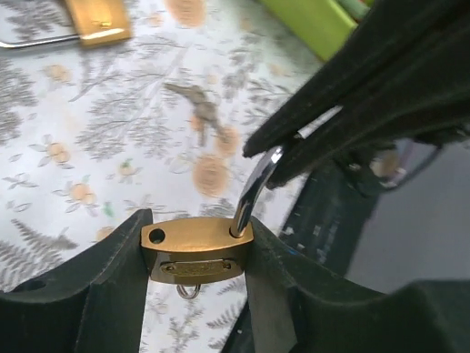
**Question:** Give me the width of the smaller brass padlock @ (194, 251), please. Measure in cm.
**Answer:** 4

